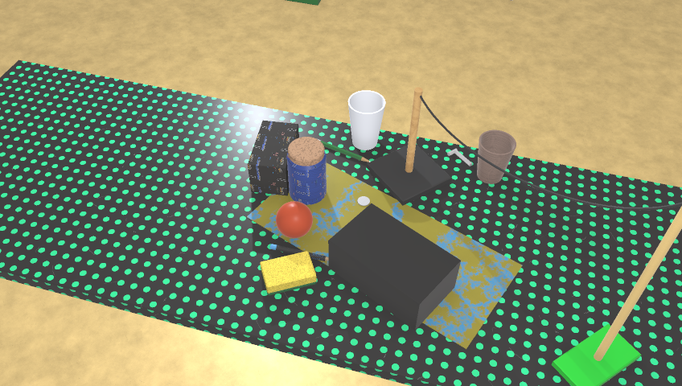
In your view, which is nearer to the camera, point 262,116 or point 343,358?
point 343,358

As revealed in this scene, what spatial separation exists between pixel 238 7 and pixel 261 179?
75.05 inches

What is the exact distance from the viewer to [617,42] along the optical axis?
2.765m

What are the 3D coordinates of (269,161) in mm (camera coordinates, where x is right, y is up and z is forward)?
(-133, 59, 1208)

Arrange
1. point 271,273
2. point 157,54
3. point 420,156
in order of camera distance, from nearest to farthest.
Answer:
point 271,273, point 420,156, point 157,54

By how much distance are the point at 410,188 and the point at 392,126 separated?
3.782ft

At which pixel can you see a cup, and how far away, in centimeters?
[496, 145], 127.5 centimeters

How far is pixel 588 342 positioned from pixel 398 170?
0.472 metres

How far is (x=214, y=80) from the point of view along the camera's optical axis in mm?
2556

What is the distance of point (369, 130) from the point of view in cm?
129.7

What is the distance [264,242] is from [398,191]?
27.3cm

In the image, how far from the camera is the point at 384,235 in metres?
1.086

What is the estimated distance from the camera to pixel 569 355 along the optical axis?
1.007m

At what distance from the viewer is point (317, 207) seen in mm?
1230

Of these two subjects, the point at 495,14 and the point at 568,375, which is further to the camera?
the point at 495,14

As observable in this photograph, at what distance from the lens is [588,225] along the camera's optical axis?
120.9cm

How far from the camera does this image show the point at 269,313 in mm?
1071

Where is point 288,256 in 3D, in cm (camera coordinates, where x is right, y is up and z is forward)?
(-9.1, -10.9, 111.9)
